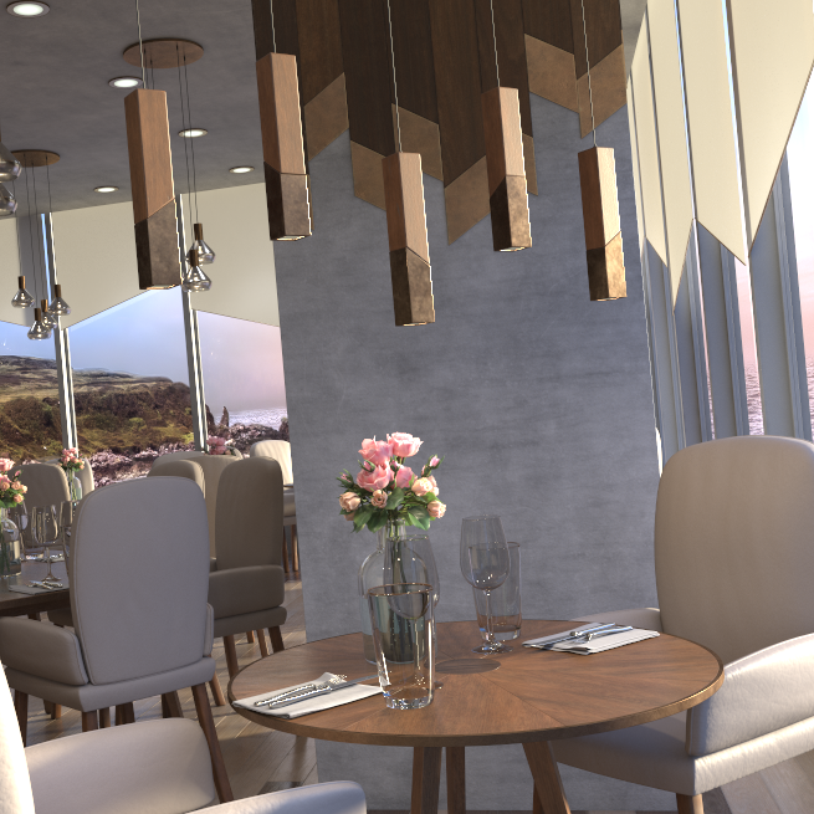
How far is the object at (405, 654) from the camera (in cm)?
169.8
